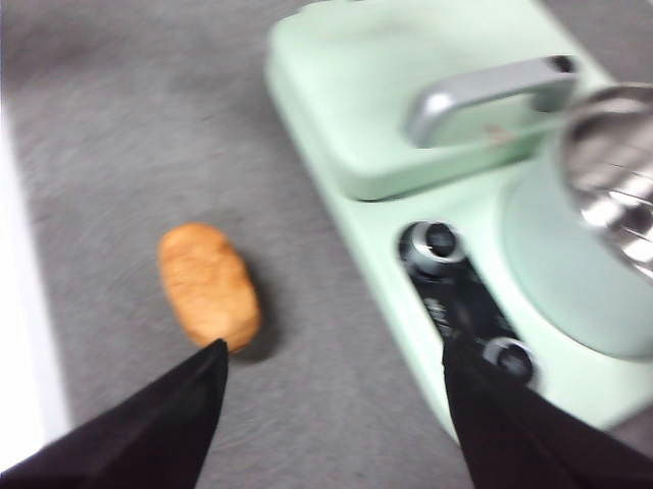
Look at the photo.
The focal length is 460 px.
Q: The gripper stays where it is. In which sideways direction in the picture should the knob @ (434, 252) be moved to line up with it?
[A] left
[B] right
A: A
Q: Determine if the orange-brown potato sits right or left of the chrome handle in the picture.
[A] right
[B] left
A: B
